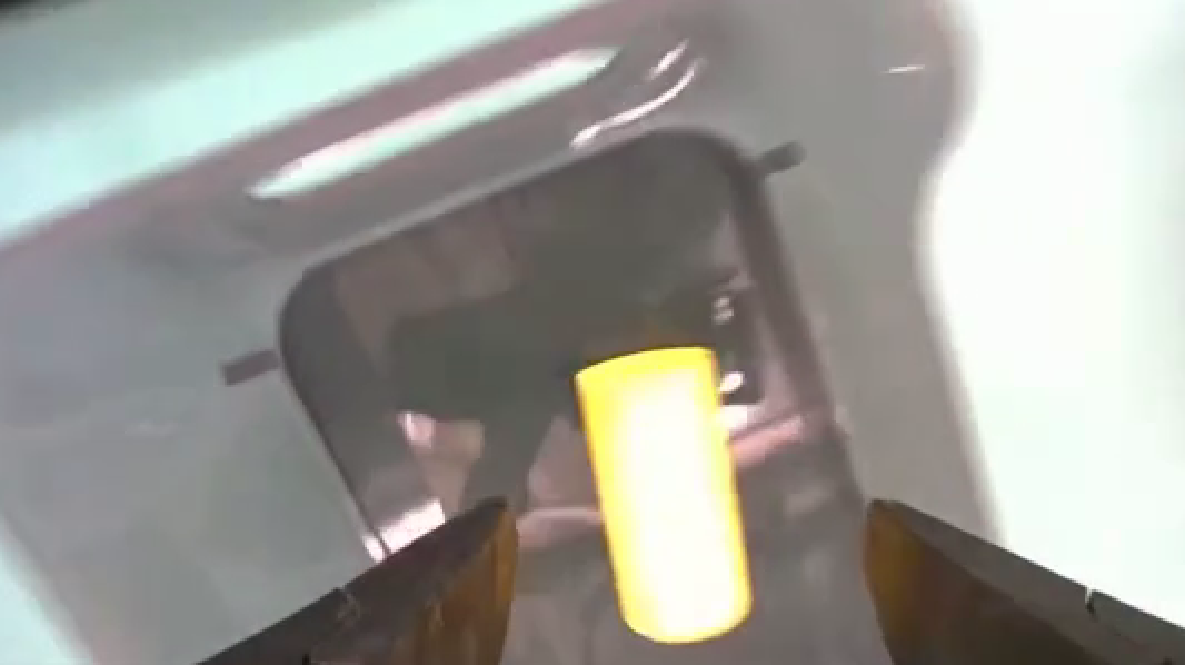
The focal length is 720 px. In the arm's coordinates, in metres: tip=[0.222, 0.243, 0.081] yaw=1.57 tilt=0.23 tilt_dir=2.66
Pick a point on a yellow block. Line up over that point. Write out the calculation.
Yellow block: pixel (650, 396)
Spot straight below the gripper: (660, 471)
Gap right in the image ≈ -0.002 m
Gap up in the image ≈ 0.015 m
Image right, in the arm's axes = (cos(yaw), sin(yaw)) = (cos(1.57), sin(1.57)) = (0.001, 1.000)
Image up, in the arm's axes = (-sin(yaw), cos(yaw)) = (-1.000, 0.001)
Move = gap right * image right + gap up * image up = -0.002 * (0.001, 1.000) + 0.015 * (-1.000, 0.001) = (-0.015, -0.002) m
Target = tip + move = (0.222, 0.243) + (-0.015, -0.002) = (0.207, 0.241) m
Length of the move = sqrt((-0.015)^2 + (-0.002)^2) = 0.015 m
Lined up already (within 0.02 m)? 0.015 < 0.02, so yes
